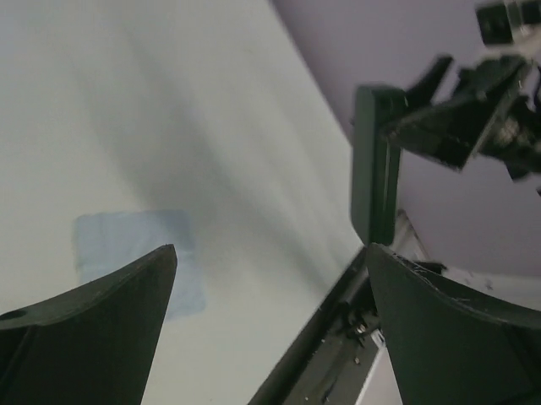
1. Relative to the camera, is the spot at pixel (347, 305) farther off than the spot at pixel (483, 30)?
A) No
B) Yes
B) Yes
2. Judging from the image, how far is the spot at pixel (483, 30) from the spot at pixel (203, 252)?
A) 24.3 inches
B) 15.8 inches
B) 15.8 inches
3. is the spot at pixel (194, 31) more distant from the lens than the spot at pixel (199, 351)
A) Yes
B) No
A) Yes
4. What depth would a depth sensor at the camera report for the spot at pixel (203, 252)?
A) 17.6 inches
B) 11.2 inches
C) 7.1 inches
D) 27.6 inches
A) 17.6 inches
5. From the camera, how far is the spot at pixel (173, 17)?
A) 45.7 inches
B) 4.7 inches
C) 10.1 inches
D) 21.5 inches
D) 21.5 inches
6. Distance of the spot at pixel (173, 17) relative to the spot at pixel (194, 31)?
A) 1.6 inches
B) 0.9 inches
A) 1.6 inches
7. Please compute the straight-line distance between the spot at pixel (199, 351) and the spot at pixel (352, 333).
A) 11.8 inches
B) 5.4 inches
A) 11.8 inches
